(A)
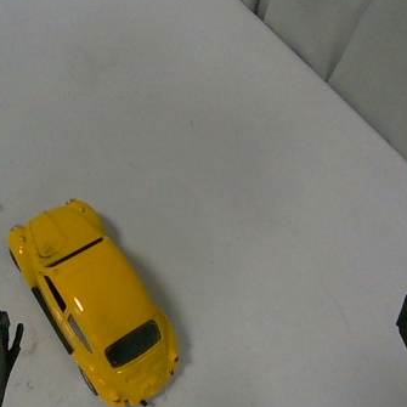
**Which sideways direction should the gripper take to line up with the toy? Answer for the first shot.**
left

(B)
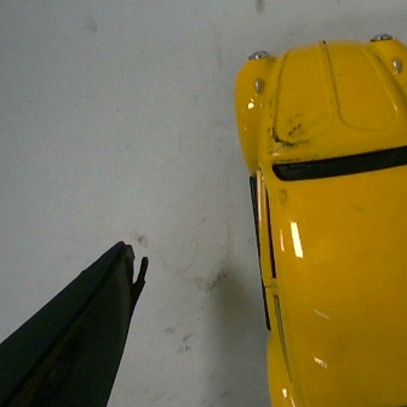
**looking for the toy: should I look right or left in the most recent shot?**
right

